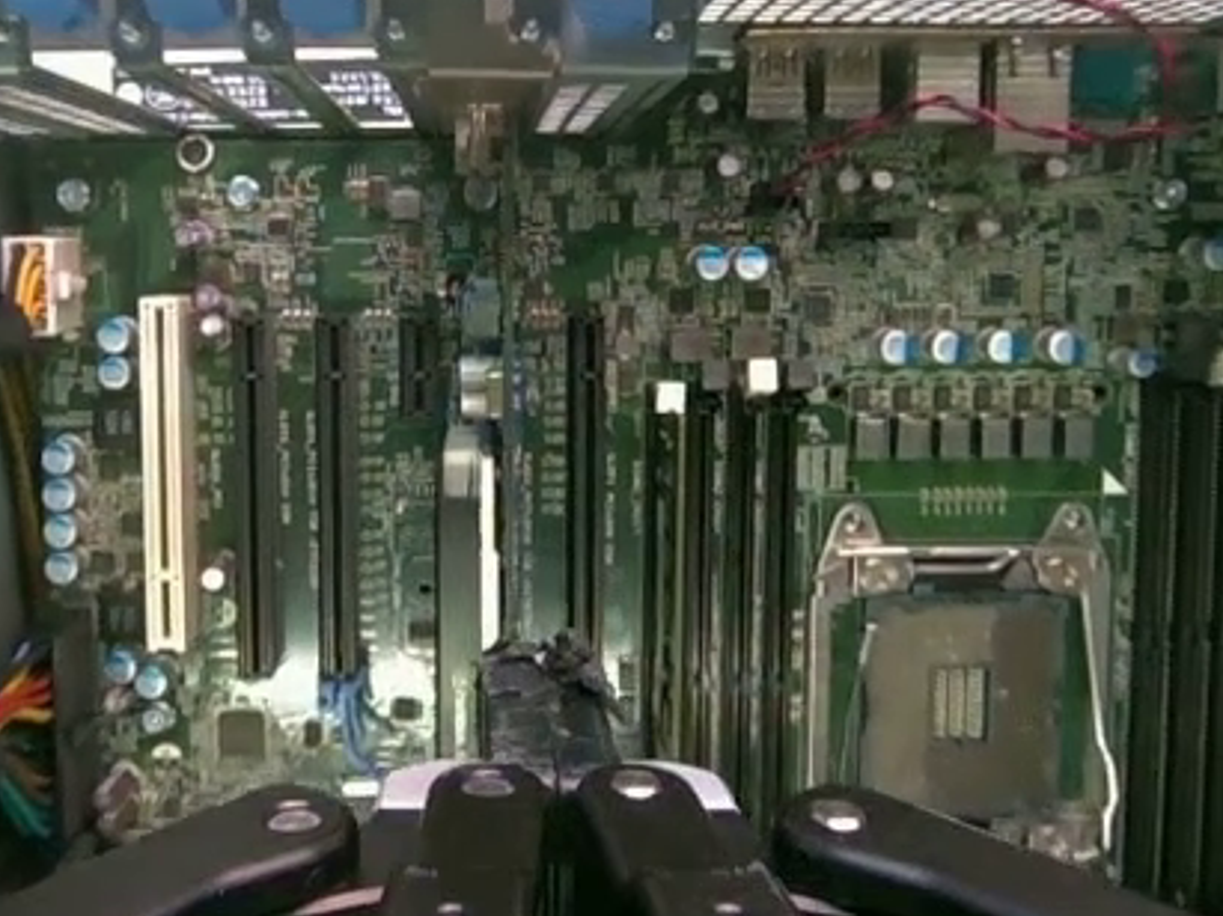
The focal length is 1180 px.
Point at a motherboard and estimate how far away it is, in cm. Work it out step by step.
Position in the image: (733, 391)
Edge pixels: (49, 442), (1153, 452)
Span in the image = sqrt((1153 - 49)^2 + (452 - 442)^2) = 1104 px
Physical span ≈ 27.4 cm
Distance = focal length * physical span / span in the image = 1180 * 27.4 / 1104 = 29.3 cm
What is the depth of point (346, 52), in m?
0.182
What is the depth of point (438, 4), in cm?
17.8
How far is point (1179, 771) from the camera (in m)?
0.296
